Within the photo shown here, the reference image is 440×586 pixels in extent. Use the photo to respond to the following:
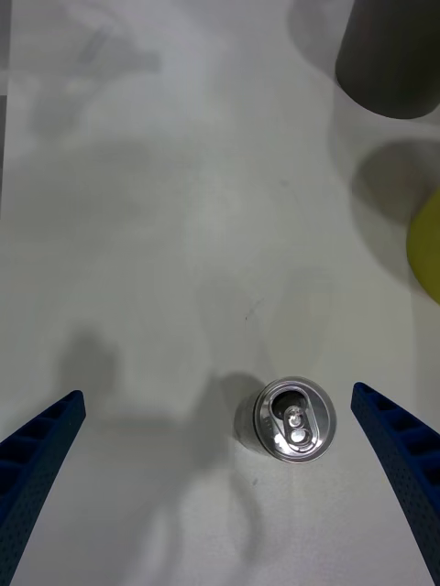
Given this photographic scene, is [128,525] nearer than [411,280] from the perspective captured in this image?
Yes

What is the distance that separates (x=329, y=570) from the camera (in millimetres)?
284

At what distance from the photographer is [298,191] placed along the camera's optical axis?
16.16 inches

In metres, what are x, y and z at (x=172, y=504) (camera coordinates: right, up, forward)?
(-0.035, -0.169, 0.290)

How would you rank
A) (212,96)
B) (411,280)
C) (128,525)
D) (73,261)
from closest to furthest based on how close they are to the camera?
(128,525), (73,261), (411,280), (212,96)

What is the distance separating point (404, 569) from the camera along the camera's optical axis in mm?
290

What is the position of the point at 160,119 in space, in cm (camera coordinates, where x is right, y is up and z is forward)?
(-6.6, 21.0, 42.6)

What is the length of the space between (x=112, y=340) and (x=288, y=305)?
0.172m

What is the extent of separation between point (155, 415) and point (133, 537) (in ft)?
0.306

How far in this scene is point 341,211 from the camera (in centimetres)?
40.7

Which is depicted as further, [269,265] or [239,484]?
[269,265]

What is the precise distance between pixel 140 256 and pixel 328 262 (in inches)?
7.72

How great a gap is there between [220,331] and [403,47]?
369 mm

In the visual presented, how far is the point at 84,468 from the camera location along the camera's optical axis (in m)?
0.292

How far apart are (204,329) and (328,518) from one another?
19.2 centimetres

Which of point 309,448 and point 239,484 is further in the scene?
point 239,484

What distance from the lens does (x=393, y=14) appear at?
37.1cm

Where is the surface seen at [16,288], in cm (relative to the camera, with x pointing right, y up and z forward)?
(-18.9, 0.6, 33.8)

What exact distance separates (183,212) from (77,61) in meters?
0.256

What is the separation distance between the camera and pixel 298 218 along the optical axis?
1.305 feet

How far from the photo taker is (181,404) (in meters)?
0.317

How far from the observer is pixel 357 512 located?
30.1 cm

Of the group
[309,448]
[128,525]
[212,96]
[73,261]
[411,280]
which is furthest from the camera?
[212,96]
